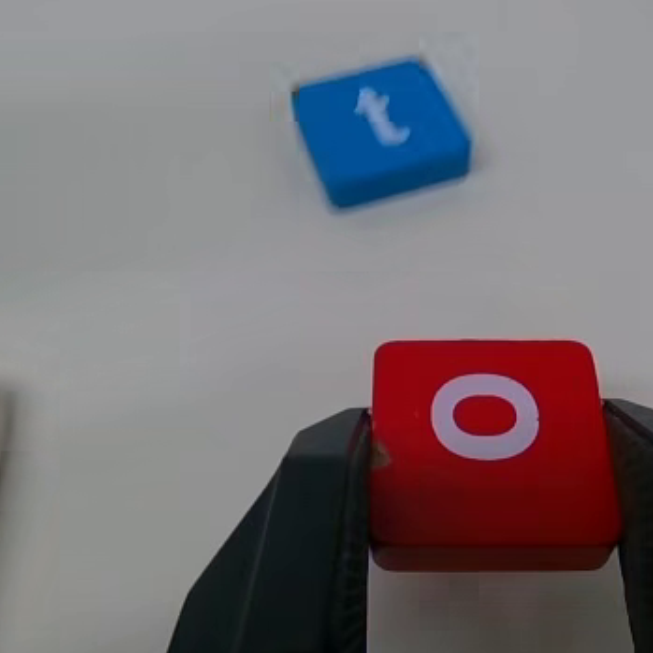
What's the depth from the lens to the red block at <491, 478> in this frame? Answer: 0.091 m from the camera.
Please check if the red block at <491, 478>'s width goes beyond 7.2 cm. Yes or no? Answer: No.
